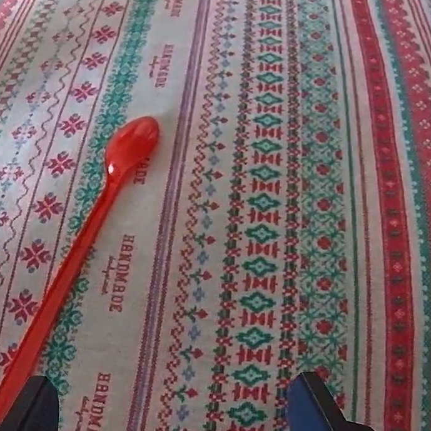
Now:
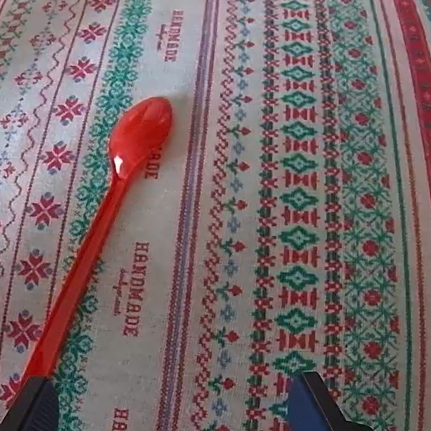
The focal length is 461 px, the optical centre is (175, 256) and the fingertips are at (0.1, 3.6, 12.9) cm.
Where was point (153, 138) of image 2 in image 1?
[142, 150]
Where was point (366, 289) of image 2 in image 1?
[319, 276]
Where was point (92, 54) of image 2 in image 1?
[94, 79]
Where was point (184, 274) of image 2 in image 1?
[163, 261]
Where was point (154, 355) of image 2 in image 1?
[134, 328]
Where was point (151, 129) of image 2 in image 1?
[141, 143]
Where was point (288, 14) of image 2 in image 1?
[263, 48]
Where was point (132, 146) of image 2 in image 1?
[124, 156]
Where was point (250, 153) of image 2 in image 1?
[224, 164]
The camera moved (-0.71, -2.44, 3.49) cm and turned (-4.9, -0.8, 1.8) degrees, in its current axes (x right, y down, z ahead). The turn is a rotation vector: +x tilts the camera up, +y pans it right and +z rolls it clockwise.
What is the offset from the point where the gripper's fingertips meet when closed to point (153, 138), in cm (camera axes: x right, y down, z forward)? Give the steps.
Same point in image 1: (142, 150)
Lens distortion: small
Corrected for the turn = (142, 150) rotated by (4.9, 0.8, -1.8) degrees = (144, 109)
Disparity in y = 109 - 138 = -29 px
Pixels from centre = 109 - 256 = -147 px
Depth = (focal length × move down - pixels from centre × move ahead) / disparity = (461 × (-2.44) - (-147) × 3.49) / (-29) = (-1124.84 - (-513.03)) / (-29) = -611.81 / (-29) = 21.1 cm
Right of the camera = (x - centre x) × depth / focal length = (153 - 175) × 21.1 / 461 = -1.0 cm
Down from the camera = (y - centre y) × depth / focal length = (138 - 256) × 21.1 / 461 = -5.4 cm
From the fingertips = (right, down, depth) - fingertips = (-1.0, -5.4, 21.1) - (0.1, 3.6, 12.9) = (-1.1, -9.0, 8.2) cm
Is that point where the fingertips would close? no
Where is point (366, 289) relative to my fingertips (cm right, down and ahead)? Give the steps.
Same point in image 1: (319, 276)
Lens distortion: large, but it has little effect on this depth
Corrected for the turn = (319, 276) rotated by (4.9, 0.8, -1.8) degrees = (326, 232)
Disparity in y = 232 - 289 = -57 px
Pixels from centre = 232 - 256 = -24 px
Depth = (focal length × move down - pixels from centre × move ahead) / disparity = (461 × (-2.44) - (-24) × 3.49) / (-57) = (-1124.84 - (-83.76)) / (-57) = -1041.08 / (-57) = 18.3 cm
Right of the camera ≈ 8.1 cm
Down from the camera ≈ 1.4 cm
From the fingertips = (right, down, depth) - fingertips = (8.1, 1.4, 18.3) - (0.1, 3.6, 12.9) = (8.0, -2.2, 5.4) cm
Is that point where the fingertips would close? no
